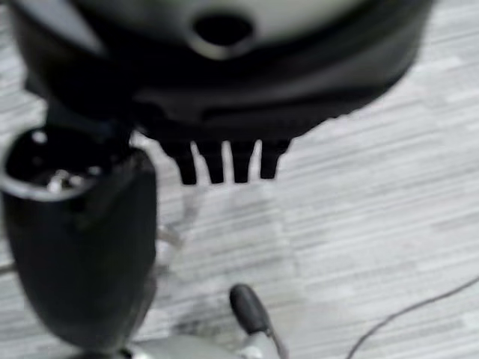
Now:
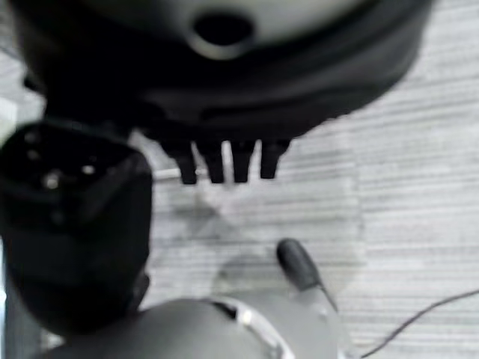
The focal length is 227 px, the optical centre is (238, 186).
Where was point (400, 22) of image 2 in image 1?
on the gripper
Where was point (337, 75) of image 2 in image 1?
on the gripper
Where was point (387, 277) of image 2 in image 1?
[326, 308]
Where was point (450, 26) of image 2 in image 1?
hidden
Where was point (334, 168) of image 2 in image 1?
[266, 215]
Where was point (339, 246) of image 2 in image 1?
[281, 285]
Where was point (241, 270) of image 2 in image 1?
[194, 330]
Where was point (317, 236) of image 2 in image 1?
[261, 279]
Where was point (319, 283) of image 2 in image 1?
[268, 327]
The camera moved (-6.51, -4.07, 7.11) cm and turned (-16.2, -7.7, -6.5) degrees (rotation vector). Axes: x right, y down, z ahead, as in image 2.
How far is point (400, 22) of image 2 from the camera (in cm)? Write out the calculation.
Same point in image 1: it moves with the camera, so can't triangulate
Estimated depth ~ 4.7 cm
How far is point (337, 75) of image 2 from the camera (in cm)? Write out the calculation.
Same point in image 1: it moves with the camera, so can't triangulate
Estimated depth ~ 5.3 cm
